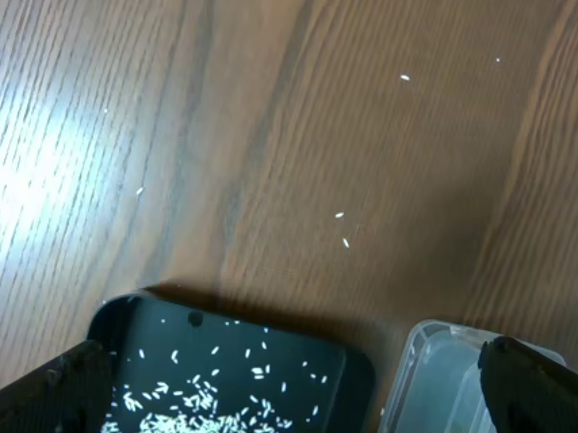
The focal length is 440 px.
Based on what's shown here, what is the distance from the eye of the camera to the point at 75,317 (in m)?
0.30

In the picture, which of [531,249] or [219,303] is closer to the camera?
[219,303]

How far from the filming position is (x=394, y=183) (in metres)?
0.33

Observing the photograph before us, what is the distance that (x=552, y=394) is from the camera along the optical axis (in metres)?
0.07

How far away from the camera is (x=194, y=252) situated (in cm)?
31.3

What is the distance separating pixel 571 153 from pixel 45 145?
1.314 feet

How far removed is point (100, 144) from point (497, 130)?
0.974ft

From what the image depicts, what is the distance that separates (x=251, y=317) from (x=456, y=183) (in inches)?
7.41

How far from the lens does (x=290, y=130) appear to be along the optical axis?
318 mm

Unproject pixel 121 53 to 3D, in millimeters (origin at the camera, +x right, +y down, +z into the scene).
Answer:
(-114, -111, 296)

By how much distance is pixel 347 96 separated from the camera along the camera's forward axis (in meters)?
0.32

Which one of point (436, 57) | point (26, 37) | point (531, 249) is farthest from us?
point (531, 249)

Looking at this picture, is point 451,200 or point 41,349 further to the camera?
point 451,200

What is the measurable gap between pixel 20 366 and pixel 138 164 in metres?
0.16

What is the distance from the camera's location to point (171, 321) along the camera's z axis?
310 millimetres

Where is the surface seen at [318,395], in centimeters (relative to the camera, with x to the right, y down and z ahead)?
(2.2, 13.5, 33.2)

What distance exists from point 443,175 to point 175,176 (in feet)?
0.66

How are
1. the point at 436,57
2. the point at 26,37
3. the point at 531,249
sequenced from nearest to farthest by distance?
the point at 26,37
the point at 436,57
the point at 531,249

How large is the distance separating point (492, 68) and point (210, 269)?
0.27 m

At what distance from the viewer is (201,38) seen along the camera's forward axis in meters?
0.30

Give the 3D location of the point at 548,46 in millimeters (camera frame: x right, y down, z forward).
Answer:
(209, -137, 346)

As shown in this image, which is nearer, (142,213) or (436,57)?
(142,213)

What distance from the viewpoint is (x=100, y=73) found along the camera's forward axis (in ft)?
0.97
